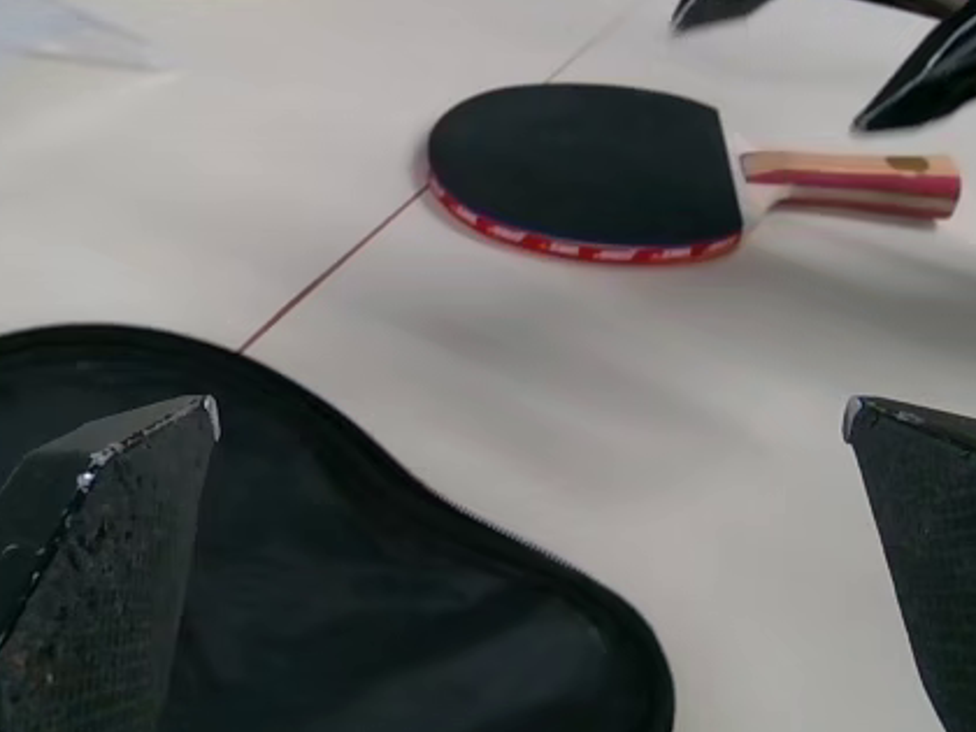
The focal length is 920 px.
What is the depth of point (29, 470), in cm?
7.5
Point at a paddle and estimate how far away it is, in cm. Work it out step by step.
Position in the image: (586, 168)
Opposite edges: (427, 160), (955, 200)
Span in pixels = √((955 − 427)² + (200 − 160)²) = 530 px
Physical span ≈ 24.1 cm
Depth = focal length × physical span ÷ span in pixels = 920 × 24.1 ÷ 530 = 41.8 cm
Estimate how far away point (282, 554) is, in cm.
26.2
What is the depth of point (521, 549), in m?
0.263
